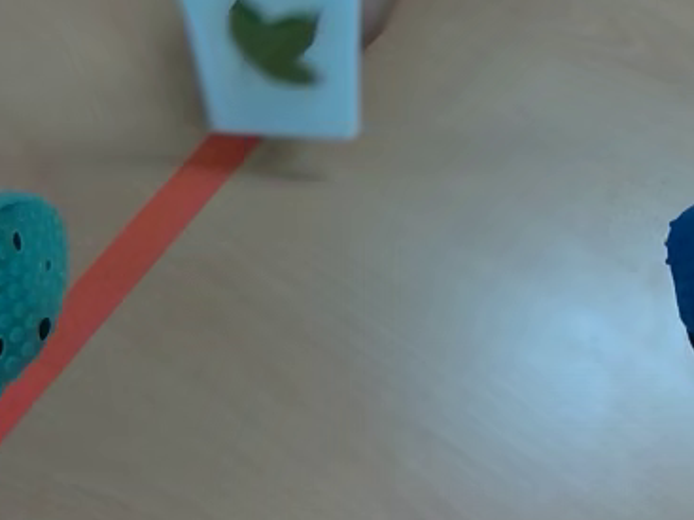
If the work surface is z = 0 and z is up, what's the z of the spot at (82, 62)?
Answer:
0mm
